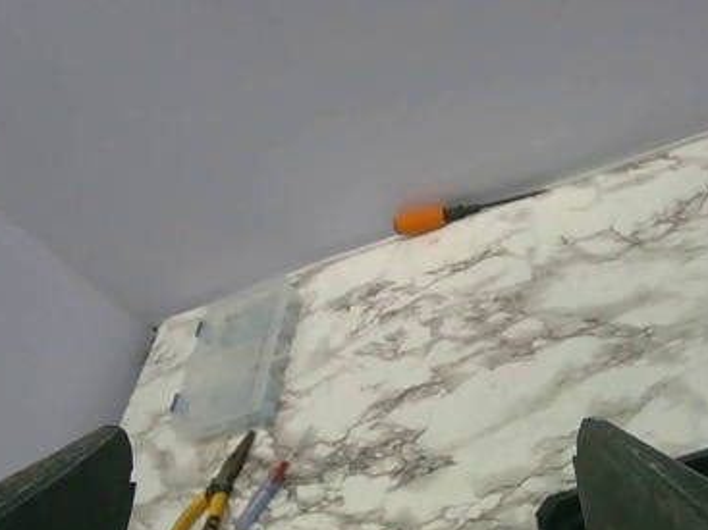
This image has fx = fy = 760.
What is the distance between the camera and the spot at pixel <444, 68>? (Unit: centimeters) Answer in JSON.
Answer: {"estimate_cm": 78}
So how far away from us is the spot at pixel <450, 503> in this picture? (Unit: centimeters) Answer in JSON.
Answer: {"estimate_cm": 64}
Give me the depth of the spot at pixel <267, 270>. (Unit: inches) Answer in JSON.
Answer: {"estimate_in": 42}
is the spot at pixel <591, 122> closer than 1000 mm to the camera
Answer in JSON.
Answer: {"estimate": true}
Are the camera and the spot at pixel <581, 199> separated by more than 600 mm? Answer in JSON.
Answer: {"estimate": true}
